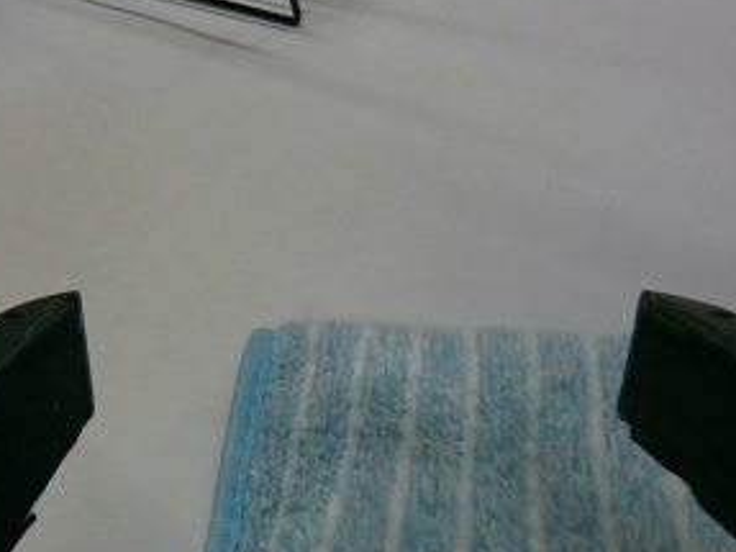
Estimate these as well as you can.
- distance from camera to the spot at x=470, y=47?
- 25.6 centimeters, roughly.
- Range to the spot at x=439, y=522?
- It's about 13.3 centimeters away.
- What is the distance between the spot at x=137, y=14 and the spot at x=244, y=448, measured point to point?
- approx 29.2 centimeters
- Which one's further back, the spot at x=29, y=80 or the spot at x=244, y=448?
- The spot at x=29, y=80 is more distant.
- How far away does the spot at x=21, y=319 sit from the point where this was shot?
- The camera is 7.4 centimeters from the spot at x=21, y=319.
